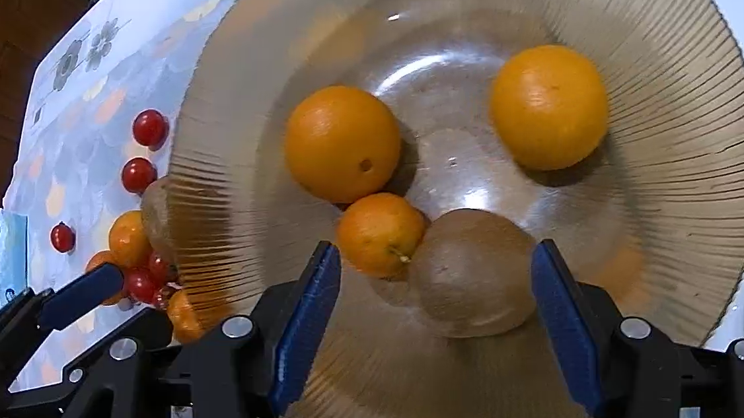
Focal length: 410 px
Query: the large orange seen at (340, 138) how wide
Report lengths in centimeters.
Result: around 5.6 centimeters
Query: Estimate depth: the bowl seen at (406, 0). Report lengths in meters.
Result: around 0.236 meters
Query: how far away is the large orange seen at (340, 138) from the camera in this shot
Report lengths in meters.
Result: around 0.183 meters
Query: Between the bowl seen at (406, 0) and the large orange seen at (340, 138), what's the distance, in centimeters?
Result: around 10.4 centimeters
